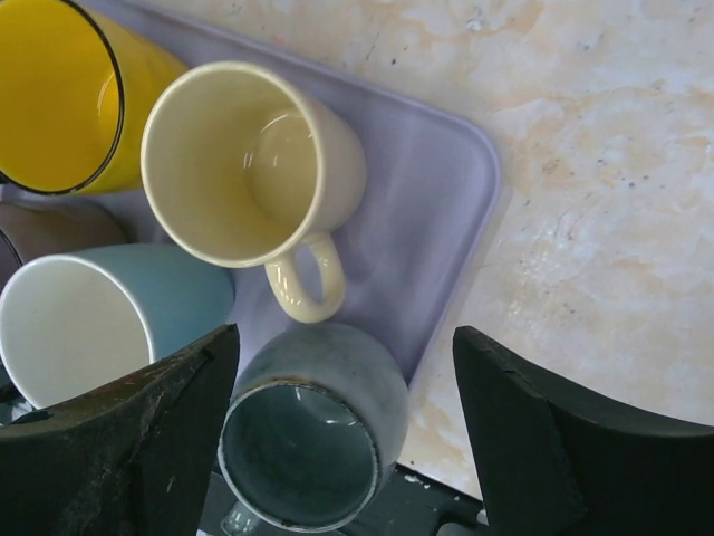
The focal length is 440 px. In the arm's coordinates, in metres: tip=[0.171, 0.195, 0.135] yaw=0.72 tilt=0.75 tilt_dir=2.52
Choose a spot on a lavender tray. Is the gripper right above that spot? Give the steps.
Lavender tray: at (407, 245)
Where the gripper would land: (389, 277)
Error right in the picture: about 0.011 m
Error up in the picture: about 0.020 m
Picture right, in the arm's axes = (cos(yaw), sin(yaw)) = (cos(0.72), sin(0.72)) = (0.752, 0.659)
Picture up, in the arm's axes = (-sin(yaw), cos(yaw)) = (-0.659, 0.752)
Move = error right * picture right + error up * picture up = 0.011 * (0.752, 0.659) + 0.020 * (-0.659, 0.752) = (-0.005, 0.022) m
New position = tip + move = (0.171, 0.195) + (-0.005, 0.022) = (0.166, 0.217) m
Distance to move = sqrt((-0.005)^2 + 0.022^2) = 0.023 m
Lined up (within 0.02 m)? 0.023 >= 0.02, so no
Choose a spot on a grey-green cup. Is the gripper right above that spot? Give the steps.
Grey-green cup: at (314, 436)
Where the gripper would land: (389, 277)
Error right in the picture: about -0.041 m
Error up in the picture: about -0.096 m
Picture right, in the arm's axes = (cos(yaw), sin(yaw)) = (cos(0.72), sin(0.72)) = (0.752, 0.659)
Picture up, in the arm's axes = (-sin(yaw), cos(yaw)) = (-0.659, 0.752)
Move = error right * picture right + error up * picture up = -0.041 * (0.752, 0.659) + (-0.096) * (-0.659, 0.752) = (0.032, -0.099) m
New position = tip + move = (0.171, 0.195) + (0.032, -0.099) = (0.203, 0.096) m
Distance to move = sqrt(0.032^2 + (-0.099)^2) = 0.104 m
Lined up (within 0.02 m)? 0.104 >= 0.02, so no
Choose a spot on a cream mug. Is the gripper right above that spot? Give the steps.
Cream mug: at (253, 170)
Where the gripper would land: (389, 277)
Error right in the picture: about -0.085 m
Error up in the picture: about 0.064 m
Picture right, in the arm's axes = (cos(yaw), sin(yaw)) = (cos(0.72), sin(0.72)) = (0.752, 0.659)
Picture up, in the arm's axes = (-sin(yaw), cos(yaw)) = (-0.659, 0.752)
Move = error right * picture right + error up * picture up = -0.085 * (0.752, 0.659) + 0.064 * (-0.659, 0.752) = (-0.106, -0.008) m
New position = tip + move = (0.171, 0.195) + (-0.106, -0.008) = (0.065, 0.187) m
Distance to move = sqrt((-0.106)^2 + (-0.008)^2) = 0.106 m
Lined up (within 0.02 m)? 0.106 >= 0.02, so no
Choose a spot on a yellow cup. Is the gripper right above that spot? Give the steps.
Yellow cup: at (83, 80)
Where the gripper would land: (389, 277)
Error right in the picture: about -0.176 m
Error up in the picture: about 0.113 m
Picture right, in the arm's axes = (cos(yaw), sin(yaw)) = (cos(0.72), sin(0.72)) = (0.752, 0.659)
Picture up, in the arm's axes = (-sin(yaw), cos(yaw)) = (-0.659, 0.752)
Move = error right * picture right + error up * picture up = -0.176 * (0.752, 0.659) + 0.113 * (-0.659, 0.752) = (-0.207, -0.031) m
New position = tip + move = (0.171, 0.195) + (-0.207, -0.031) = (-0.036, 0.164) m
Distance to move = sqrt((-0.207)^2 + (-0.031)^2) = 0.209 m
Lined up (within 0.02 m)? 0.209 >= 0.02, so no
